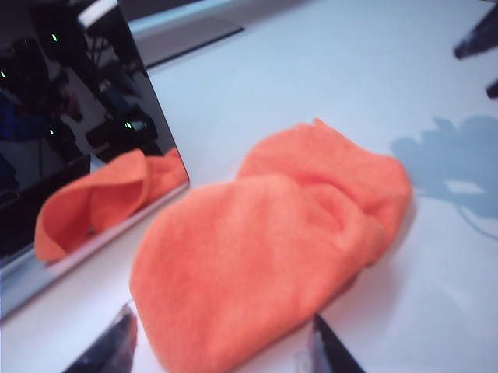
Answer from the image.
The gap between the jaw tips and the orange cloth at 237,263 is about 13.7 centimeters.
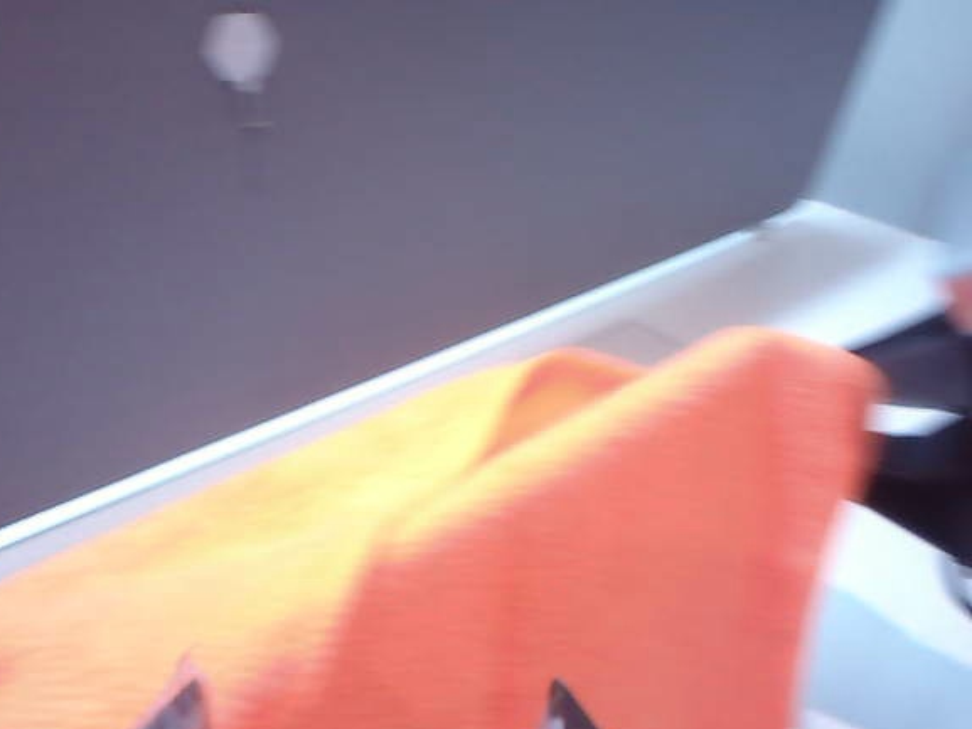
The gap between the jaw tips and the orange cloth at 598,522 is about 10.2 centimeters.
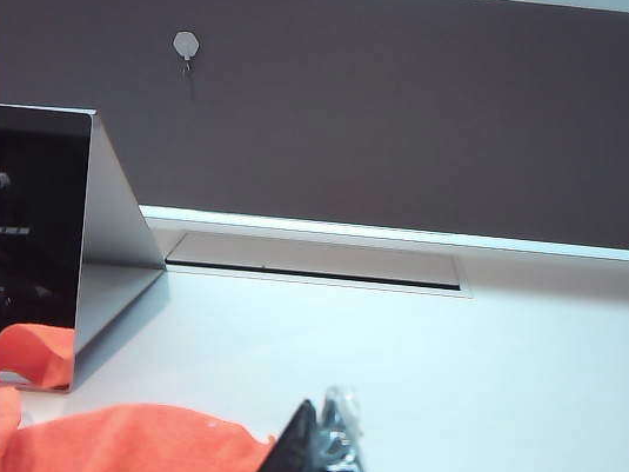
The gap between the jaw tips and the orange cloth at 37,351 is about 44.5 centimeters.
